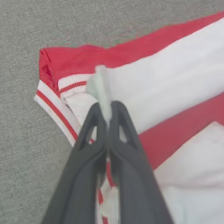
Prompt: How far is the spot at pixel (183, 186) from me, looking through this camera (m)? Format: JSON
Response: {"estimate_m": 0.198}

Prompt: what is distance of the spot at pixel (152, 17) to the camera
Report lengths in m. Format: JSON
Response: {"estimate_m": 0.246}

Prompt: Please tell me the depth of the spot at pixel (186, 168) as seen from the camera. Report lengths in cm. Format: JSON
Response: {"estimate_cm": 20.3}

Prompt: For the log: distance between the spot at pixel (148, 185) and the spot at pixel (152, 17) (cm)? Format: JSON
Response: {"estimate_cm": 21.3}

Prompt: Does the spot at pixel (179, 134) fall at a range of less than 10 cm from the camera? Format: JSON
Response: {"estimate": false}

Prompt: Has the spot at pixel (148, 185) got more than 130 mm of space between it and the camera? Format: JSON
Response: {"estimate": false}

